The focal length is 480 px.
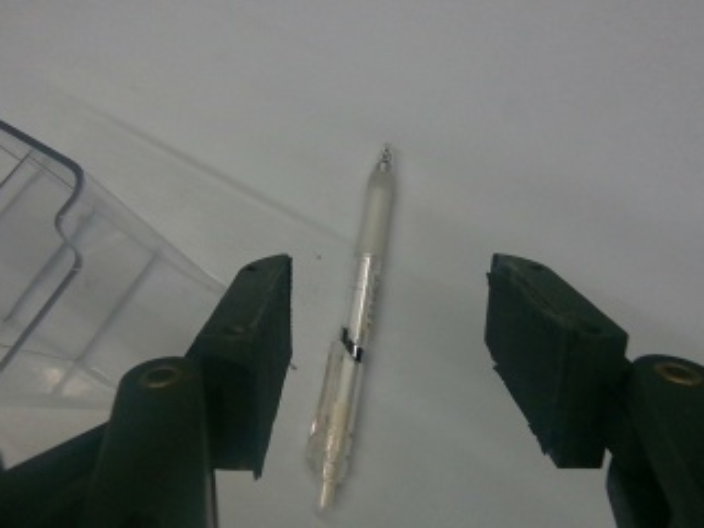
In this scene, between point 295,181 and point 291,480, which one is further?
point 295,181

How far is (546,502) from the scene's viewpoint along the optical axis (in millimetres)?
166

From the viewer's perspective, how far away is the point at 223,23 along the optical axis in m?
0.252

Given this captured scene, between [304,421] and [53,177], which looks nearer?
[304,421]

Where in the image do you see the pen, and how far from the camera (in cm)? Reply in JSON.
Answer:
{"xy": [357, 331], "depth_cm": 18.2}

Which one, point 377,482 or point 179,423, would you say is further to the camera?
point 377,482

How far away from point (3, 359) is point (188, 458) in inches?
7.96

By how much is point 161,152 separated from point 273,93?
6.2 centimetres

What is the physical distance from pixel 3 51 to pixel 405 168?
0.791 ft

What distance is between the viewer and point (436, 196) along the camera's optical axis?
0.206 meters

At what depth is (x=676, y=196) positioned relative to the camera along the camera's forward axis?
193mm

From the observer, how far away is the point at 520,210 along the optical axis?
19.9 centimetres

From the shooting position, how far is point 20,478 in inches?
2.26

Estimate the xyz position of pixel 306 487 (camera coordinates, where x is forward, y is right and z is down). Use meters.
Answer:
(0.175, -0.017, 0.082)

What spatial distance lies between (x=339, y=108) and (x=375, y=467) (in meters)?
0.157

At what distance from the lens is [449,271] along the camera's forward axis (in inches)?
7.66

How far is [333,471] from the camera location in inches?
6.74

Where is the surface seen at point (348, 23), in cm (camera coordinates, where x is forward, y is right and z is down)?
(24.2, -0.2, -12.2)
